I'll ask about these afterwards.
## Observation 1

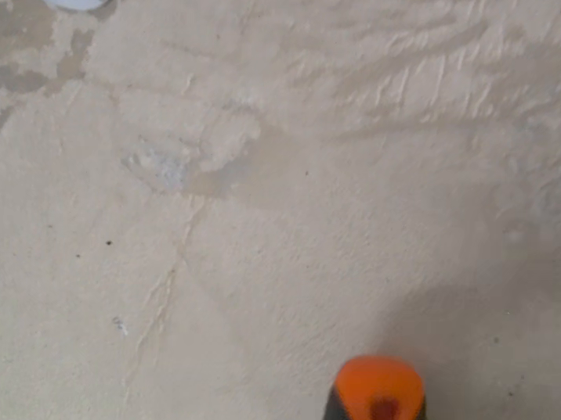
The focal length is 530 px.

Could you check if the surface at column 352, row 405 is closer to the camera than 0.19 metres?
yes
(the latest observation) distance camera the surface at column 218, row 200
~0.158 metres
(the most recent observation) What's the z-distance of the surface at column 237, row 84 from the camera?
~0.160 metres
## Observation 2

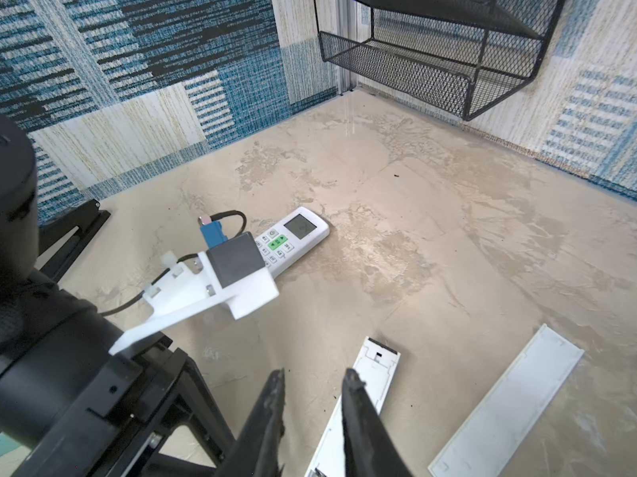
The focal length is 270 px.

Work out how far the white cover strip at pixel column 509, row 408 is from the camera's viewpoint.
~0.202 metres
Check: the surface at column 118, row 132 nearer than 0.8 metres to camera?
yes
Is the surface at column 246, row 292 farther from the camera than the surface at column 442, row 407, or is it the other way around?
the surface at column 442, row 407
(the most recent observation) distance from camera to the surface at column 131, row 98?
~0.467 metres
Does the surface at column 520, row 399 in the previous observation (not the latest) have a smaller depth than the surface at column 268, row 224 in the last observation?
yes
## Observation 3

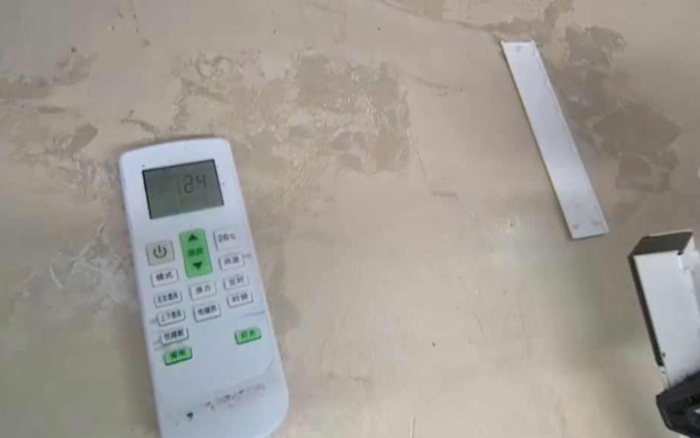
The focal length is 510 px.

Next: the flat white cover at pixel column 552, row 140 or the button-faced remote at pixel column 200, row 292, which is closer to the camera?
the button-faced remote
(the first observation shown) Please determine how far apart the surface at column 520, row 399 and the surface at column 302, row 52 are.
~0.103 metres
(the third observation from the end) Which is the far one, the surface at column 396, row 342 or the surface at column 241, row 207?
the surface at column 241, row 207
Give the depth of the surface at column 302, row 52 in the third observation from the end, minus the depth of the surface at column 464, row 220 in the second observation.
-0.170 metres
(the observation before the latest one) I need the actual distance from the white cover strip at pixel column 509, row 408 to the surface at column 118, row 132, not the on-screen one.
~0.655 metres
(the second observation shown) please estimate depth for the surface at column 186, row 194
~0.431 metres
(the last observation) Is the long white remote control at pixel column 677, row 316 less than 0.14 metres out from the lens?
no
